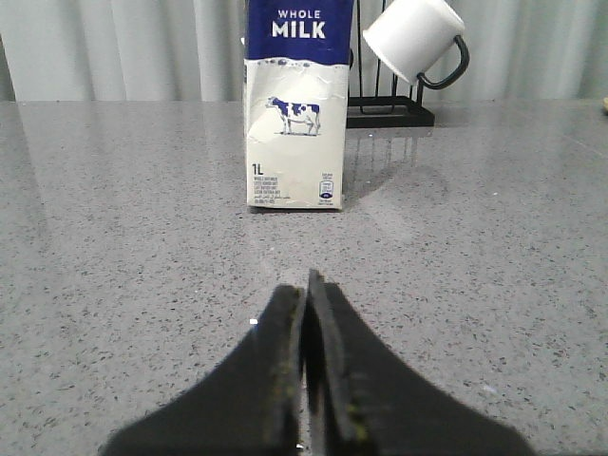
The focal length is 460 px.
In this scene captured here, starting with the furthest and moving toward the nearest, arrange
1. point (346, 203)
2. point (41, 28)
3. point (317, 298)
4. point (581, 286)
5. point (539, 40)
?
point (539, 40)
point (41, 28)
point (346, 203)
point (581, 286)
point (317, 298)

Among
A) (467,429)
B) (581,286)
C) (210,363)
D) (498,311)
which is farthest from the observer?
(581,286)

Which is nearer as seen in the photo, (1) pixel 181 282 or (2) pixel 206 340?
(2) pixel 206 340

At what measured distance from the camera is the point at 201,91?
752 mm

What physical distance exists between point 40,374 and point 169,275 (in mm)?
88

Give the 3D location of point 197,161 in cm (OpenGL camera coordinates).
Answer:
(-11.0, 4.6, -47.6)

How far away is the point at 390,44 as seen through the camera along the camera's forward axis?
1.760 ft

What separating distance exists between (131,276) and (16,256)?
8.6 centimetres

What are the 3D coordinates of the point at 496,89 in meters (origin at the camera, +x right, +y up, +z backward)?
(0.312, 0.191, -0.765)

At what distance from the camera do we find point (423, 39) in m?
0.528

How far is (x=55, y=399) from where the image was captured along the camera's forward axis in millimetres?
197

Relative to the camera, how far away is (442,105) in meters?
0.724

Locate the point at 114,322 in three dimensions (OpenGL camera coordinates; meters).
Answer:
(-0.099, -0.060, -0.243)

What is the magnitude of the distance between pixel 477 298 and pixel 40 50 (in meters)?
0.728

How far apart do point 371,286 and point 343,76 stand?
5.72 inches

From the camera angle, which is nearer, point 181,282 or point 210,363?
point 210,363

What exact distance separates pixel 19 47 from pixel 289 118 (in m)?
0.588

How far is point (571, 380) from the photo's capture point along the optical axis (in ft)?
0.677

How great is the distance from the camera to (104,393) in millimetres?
200

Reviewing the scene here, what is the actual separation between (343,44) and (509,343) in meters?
0.208

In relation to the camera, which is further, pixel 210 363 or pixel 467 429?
pixel 210 363

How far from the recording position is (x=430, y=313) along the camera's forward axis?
249 millimetres

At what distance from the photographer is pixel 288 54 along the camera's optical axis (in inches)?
12.49
